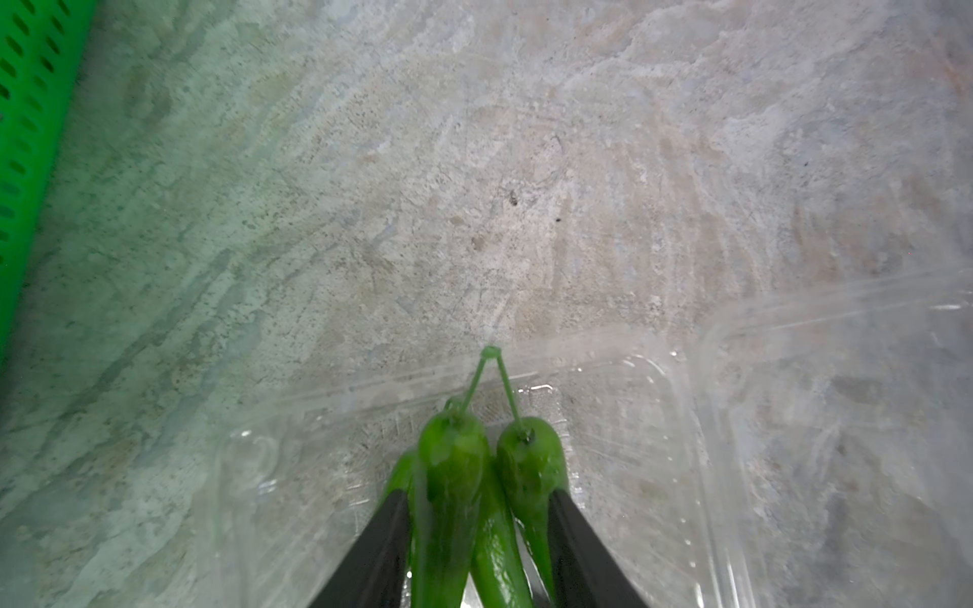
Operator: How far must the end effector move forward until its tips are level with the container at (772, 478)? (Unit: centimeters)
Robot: 4.6 centimeters
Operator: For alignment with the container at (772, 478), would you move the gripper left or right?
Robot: right
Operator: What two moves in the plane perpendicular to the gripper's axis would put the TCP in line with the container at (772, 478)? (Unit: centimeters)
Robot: right: 13.8 centimeters and down: 5.0 centimeters
